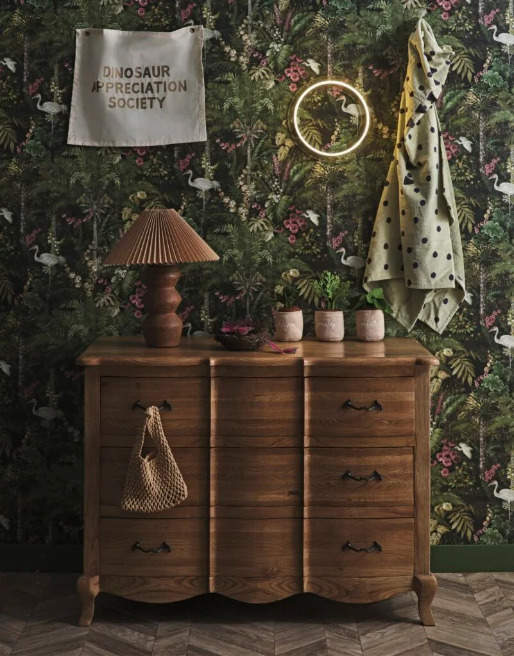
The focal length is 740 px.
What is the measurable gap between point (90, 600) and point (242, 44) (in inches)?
87.5

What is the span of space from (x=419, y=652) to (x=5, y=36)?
284cm

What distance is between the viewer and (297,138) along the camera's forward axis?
3041mm

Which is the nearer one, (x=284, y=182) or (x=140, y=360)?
(x=140, y=360)

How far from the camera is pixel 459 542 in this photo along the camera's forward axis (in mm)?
3146

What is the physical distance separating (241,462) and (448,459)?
39.1 inches

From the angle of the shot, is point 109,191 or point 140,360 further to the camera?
point 109,191

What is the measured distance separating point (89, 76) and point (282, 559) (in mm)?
2046

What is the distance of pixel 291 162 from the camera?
306cm

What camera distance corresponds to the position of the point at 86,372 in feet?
8.65

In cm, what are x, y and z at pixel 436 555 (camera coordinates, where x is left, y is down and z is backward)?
(-76, 96, -313)

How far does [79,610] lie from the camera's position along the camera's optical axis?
281 cm

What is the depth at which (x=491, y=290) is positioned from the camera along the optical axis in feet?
10.2

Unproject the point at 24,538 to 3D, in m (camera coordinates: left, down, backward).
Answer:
(0.99, 0.90, -3.18)

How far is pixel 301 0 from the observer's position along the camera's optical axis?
9.86 feet

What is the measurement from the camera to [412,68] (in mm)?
2920

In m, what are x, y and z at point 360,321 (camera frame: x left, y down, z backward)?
(-0.40, -0.03, -2.92)

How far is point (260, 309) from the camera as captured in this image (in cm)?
310

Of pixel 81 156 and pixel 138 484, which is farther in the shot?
pixel 81 156

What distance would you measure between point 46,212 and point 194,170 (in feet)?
2.11

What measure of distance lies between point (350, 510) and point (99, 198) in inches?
63.0
